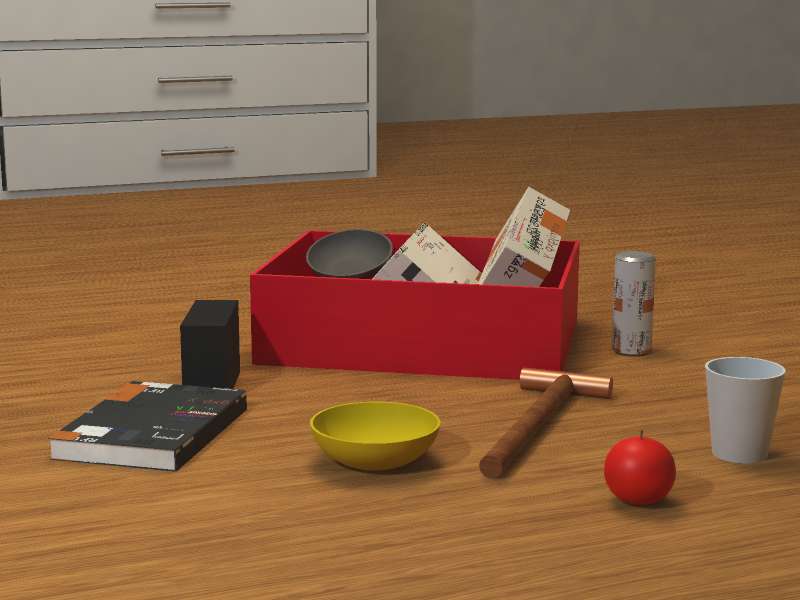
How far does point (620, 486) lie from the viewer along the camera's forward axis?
1.397m

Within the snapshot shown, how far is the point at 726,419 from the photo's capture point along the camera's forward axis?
4.996 feet

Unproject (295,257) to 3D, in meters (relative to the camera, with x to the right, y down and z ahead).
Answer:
(-0.148, -0.060, 2.057)

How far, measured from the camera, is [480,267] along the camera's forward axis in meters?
2.102

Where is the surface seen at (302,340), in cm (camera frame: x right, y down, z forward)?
(-12.6, 5.2, 186.5)

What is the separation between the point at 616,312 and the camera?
1922mm

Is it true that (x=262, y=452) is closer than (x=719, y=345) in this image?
Yes

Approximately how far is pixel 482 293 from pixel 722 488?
0.455 m

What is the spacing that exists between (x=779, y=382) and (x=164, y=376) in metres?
0.766

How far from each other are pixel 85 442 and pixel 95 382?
29.0 cm

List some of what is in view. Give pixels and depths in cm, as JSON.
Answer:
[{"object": "cup", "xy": [742, 406], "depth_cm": 151.0}]

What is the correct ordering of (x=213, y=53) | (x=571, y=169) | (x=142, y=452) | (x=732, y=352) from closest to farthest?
(x=142, y=452) → (x=732, y=352) → (x=213, y=53) → (x=571, y=169)

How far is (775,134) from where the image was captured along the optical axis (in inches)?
163.08

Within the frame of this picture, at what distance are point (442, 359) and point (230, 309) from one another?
276 mm

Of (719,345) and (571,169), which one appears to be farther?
(571,169)

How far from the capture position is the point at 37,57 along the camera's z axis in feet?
9.944

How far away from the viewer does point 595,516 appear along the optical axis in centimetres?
139.0

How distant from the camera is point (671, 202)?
306.2 cm
